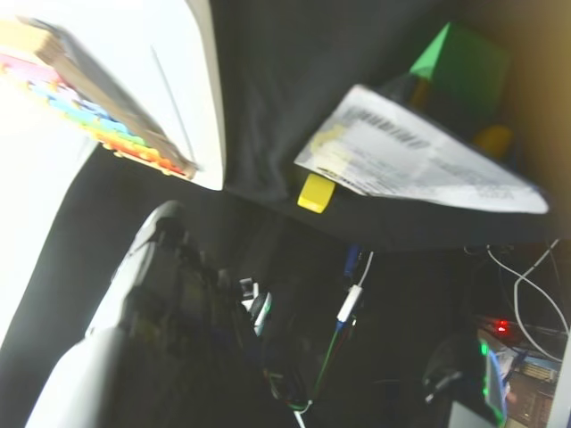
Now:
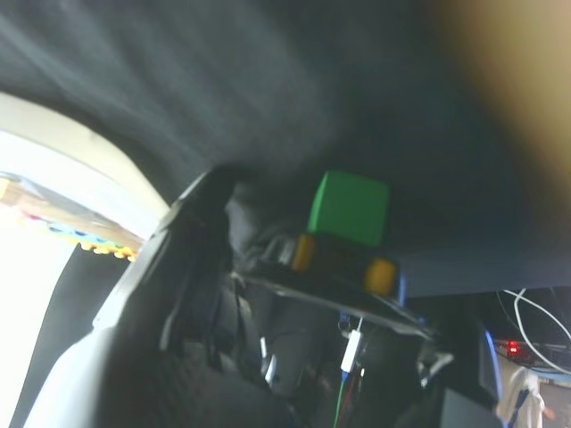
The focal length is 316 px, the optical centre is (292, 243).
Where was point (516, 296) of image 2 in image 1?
[518, 276]
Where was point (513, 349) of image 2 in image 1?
[501, 329]
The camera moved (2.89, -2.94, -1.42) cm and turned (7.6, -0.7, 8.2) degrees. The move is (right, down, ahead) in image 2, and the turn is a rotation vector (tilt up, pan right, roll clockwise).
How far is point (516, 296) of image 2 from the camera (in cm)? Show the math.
Match in image 1: (518, 276)
Lens distortion: too large to triangulate
Depth ≈ 67.3 cm
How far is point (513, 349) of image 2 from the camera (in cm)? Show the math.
Match in image 1: (501, 329)
Lens distortion: too large to triangulate
Depth ≈ 75.0 cm
